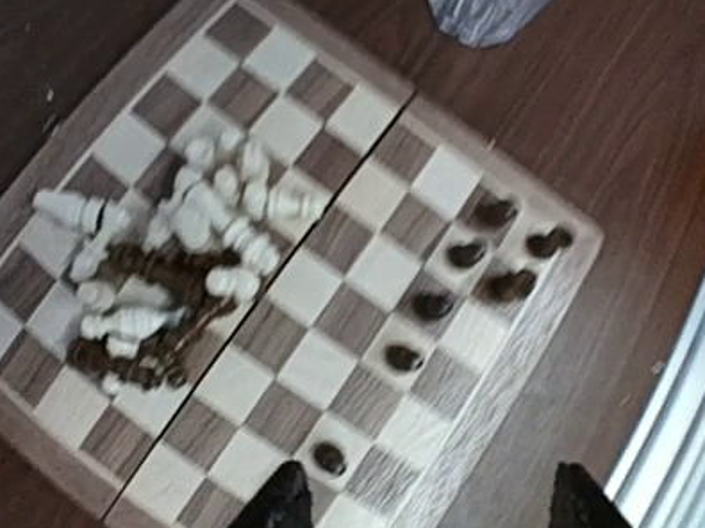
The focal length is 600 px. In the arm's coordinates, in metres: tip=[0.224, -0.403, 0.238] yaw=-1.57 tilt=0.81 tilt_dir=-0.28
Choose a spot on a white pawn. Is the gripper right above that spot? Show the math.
White pawn: at (238, 284)
Spot straight below the gripper: (315, 421)
Error right in the image: about -0.041 m
Error up in the image: about 0.062 m
Image right, in the arm's axes = (cos(yaw), sin(yaw)) = (cos(-1.57), sin(-1.57)) = (0.001, -1.000)
Image up, in the arm's axes = (-sin(yaw), cos(yaw)) = (1.000, 0.001)
Move = error right * image right + error up * image up = -0.041 * (0.001, -1.000) + 0.062 * (1.000, 0.001) = (0.062, 0.041) m
Target = tip + move = (0.224, -0.403) + (0.062, 0.041) = (0.286, -0.362) m
Distance to move = sqrt(0.062^2 + 0.041^2) = 0.074 m
Lined up (within 0.02 m)? 0.074 >= 0.02, so no
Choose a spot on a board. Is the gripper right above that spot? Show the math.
Board: at (290, 373)
Spot straight below the gripper: (315, 421)
Error right in the image: about -0.013 m
Error up in the image: about 0.024 m
Image right, in the arm's axes = (cos(yaw), sin(yaw)) = (cos(-1.57), sin(-1.57)) = (0.001, -1.000)
Image up, in the arm's axes = (-sin(yaw), cos(yaw)) = (1.000, 0.001)
Move = error right * image right + error up * image up = -0.013 * (0.001, -1.000) + 0.024 * (1.000, 0.001) = (0.024, 0.013) m
Target = tip + move = (0.224, -0.403) + (0.024, 0.013) = (0.248, -0.390) m
Distance to move = sqrt(0.024^2 + 0.013^2) = 0.027 m
Lined up (within 0.02 m)? 0.027 >= 0.02, so no
